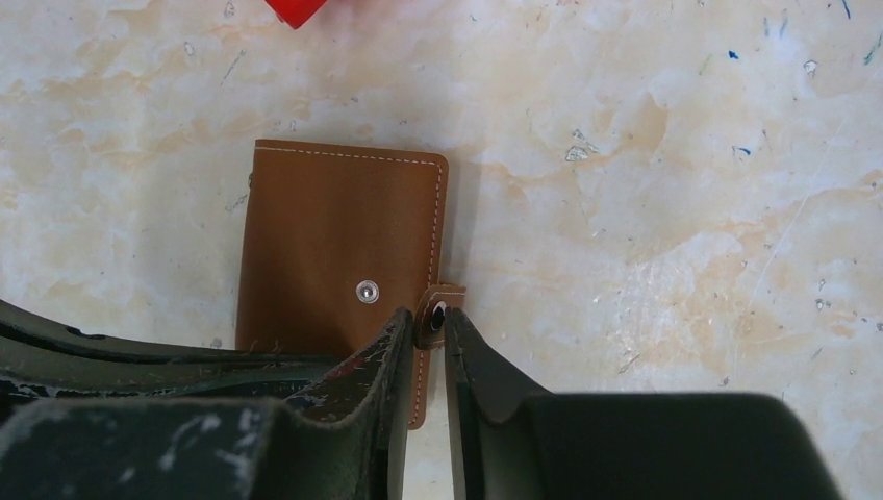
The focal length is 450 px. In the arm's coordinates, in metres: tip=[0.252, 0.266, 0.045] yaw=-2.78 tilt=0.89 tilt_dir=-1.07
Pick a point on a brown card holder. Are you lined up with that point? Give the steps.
Brown card holder: pixel (345, 218)
Where the gripper would land if lowered vertically: (435, 311)
Error right in the picture ≈ -0.033 m
Error up in the picture ≈ 0.033 m
Picture right, in the arm's axes = (cos(yaw), sin(yaw)) = (cos(-2.78), sin(-2.78)) = (-0.935, -0.354)
Picture up, in the arm's axes = (-sin(yaw), cos(yaw)) = (0.354, -0.935)
Move = error right * picture right + error up * picture up = -0.033 * (-0.935, -0.354) + 0.033 * (0.354, -0.935) = (0.043, -0.019) m
Target = tip + move = (0.252, 0.266) + (0.043, -0.019) = (0.295, 0.247) m
Distance to move = sqrt(0.043^2 + (-0.019)^2) = 0.047 m
Lined up (within 0.02 m)? 0.047 >= 0.02, so no
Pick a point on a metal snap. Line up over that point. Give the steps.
Metal snap: pixel (366, 291)
Where the gripper would land if lowered vertically: (435, 311)
Error right in the picture ≈ -0.026 m
Error up in the picture ≈ 0.007 m
Picture right, in the arm's axes = (cos(yaw), sin(yaw)) = (cos(-2.78), sin(-2.78)) = (-0.935, -0.354)
Picture up, in the arm's axes = (-sin(yaw), cos(yaw)) = (0.354, -0.935)
Move = error right * picture right + error up * picture up = -0.026 * (-0.935, -0.354) + 0.007 * (0.354, -0.935) = (0.027, 0.003) m
Target = tip + move = (0.252, 0.266) + (0.027, 0.003) = (0.279, 0.269) m
Distance to move = sqrt(0.027^2 + 0.003^2) = 0.027 m
Lined up before the move (within 0.02 m)? 0.027 >= 0.02, so no
